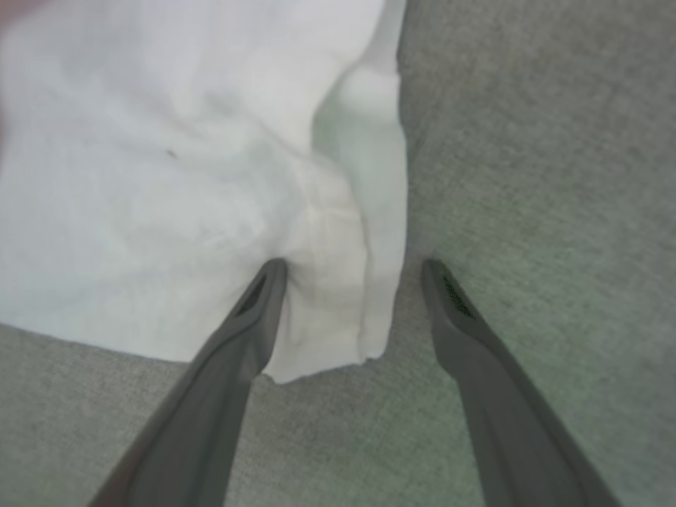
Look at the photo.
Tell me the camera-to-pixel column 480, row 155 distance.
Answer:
9.8cm
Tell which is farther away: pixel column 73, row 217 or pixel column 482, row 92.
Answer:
Pixel column 73, row 217
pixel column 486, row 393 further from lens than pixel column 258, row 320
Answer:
No
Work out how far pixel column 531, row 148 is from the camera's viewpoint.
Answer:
9.5cm
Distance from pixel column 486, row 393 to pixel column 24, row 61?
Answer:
15.9cm
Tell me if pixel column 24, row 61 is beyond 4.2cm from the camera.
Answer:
Yes
